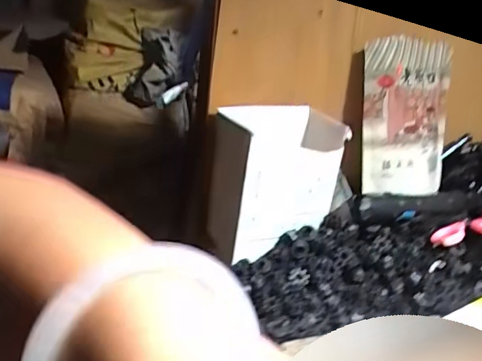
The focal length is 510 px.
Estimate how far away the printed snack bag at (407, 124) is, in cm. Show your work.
Edge pixels: (409, 36), (404, 194)
Physical size ≈ 18.9 cm
Apparent size = √((409 − 404)² + (194 − 36)²) = 158 px
Distance = focal length × physical size / apparent size = 510 × 18.9 / 158 = 61.0 cm
